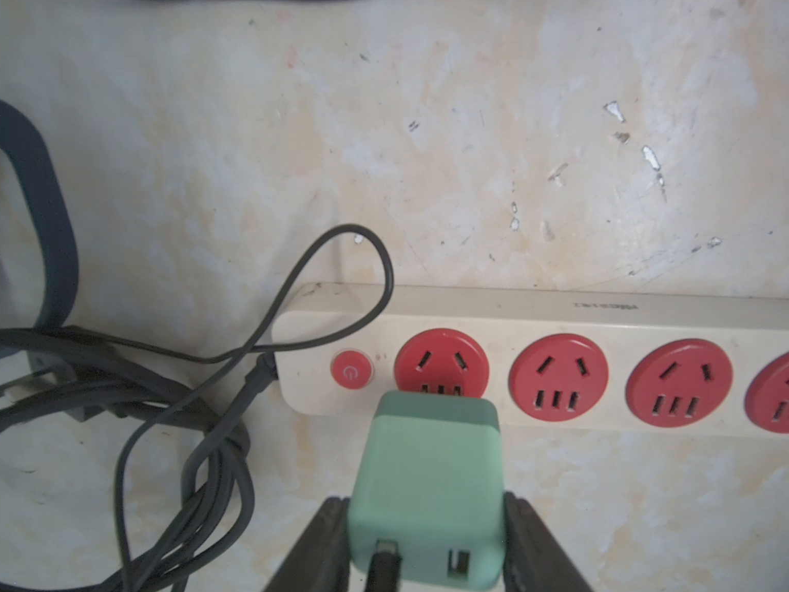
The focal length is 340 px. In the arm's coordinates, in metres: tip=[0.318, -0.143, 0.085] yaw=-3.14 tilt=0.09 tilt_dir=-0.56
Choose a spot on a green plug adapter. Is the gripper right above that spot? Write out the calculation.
Green plug adapter: at (428, 480)
Spot straight below the gripper: (414, 505)
Error right in the picture ~ 0.004 m
Error up in the picture ~ 0.011 m
Picture right, in the arm's axes = (cos(yaw), sin(yaw)) = (cos(-3.14), sin(-3.14)) = (-1.000, -0.002)
Picture up, in the arm's axes = (-sin(yaw), cos(yaw)) = (0.002, -1.000)
Move = error right * picture right + error up * picture up = 0.004 * (-1.000, -0.002) + 0.011 * (0.002, -1.000) = (-0.004, -0.011) m
Target = tip + move = (0.318, -0.143) + (-0.004, -0.011) = (0.314, -0.154) m
Length of the move = sqrt((-0.004)**2 + (-0.011)**2) = 0.012 m
Lined up (within 0.02 m)? 0.012 < 0.02, so yes
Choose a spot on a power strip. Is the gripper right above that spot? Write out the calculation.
Power strip: at (657, 318)
Spot straight below the gripper: (414, 505)
Error right in the picture ~ 0.088 m
Error up in the picture ~ 0.029 m
Picture right, in the arm's axes = (cos(yaw), sin(yaw)) = (cos(-3.14), sin(-3.14)) = (-1.000, -0.002)
Picture up, in the arm's axes = (-sin(yaw), cos(yaw)) = (0.002, -1.000)
Move = error right * picture right + error up * picture up = 0.088 * (-1.000, -0.002) + 0.029 * (0.002, -1.000) = (-0.088, -0.029) m
Target = tip + move = (0.318, -0.143) + (-0.088, -0.029) = (0.230, -0.172) m
Length of the move = sqrt((-0.088)**2 + (-0.029)**2) = 0.093 m
Lined up (within 0.02 m)? 0.093 >= 0.02, so no
